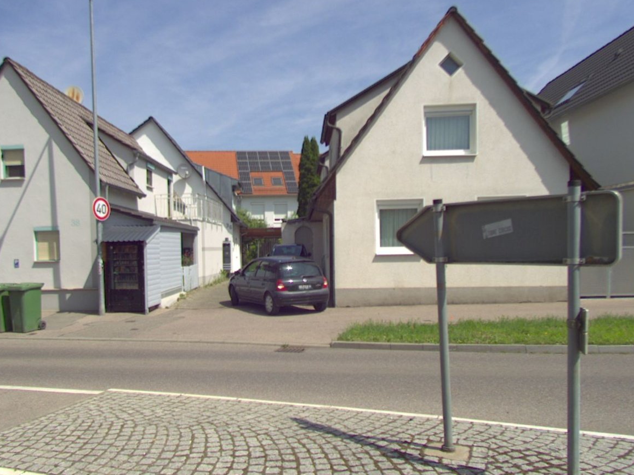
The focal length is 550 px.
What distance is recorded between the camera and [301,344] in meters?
9.51

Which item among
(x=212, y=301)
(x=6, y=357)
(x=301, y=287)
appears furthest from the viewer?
(x=212, y=301)

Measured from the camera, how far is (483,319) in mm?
12626

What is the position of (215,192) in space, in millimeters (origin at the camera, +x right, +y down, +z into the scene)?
(-5372, -2319, 28509)

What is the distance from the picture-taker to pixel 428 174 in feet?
49.9

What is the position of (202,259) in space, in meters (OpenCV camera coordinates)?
(-4.59, 0.84, 21.46)

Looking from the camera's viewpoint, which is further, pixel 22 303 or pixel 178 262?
pixel 178 262

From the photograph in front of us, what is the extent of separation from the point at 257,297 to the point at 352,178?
404cm

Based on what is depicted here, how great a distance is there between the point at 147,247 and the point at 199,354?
18.8ft

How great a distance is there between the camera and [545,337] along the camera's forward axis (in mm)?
9357

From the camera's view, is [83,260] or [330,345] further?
[83,260]

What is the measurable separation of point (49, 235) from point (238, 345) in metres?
8.31

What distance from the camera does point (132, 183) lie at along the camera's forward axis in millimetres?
18206

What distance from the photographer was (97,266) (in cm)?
1478

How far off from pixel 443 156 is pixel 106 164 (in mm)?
10008

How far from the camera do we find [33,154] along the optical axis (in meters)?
14.8

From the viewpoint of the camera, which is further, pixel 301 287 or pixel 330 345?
pixel 301 287

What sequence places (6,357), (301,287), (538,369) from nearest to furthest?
1. (538,369)
2. (6,357)
3. (301,287)

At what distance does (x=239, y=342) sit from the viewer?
984 centimetres

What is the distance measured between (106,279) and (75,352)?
5.41m

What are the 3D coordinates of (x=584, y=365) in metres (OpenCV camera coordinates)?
(3.49, 1.66, 7.71)

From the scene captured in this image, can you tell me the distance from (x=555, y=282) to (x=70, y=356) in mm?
12262

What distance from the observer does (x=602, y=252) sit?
128 inches
